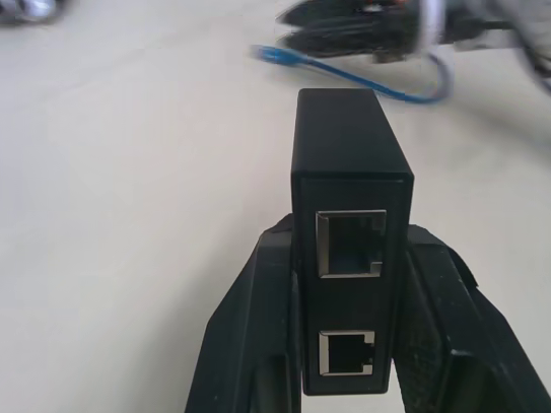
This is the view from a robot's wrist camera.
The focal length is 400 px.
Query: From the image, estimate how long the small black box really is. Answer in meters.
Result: 0.073 metres
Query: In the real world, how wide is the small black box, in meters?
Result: 0.020 metres
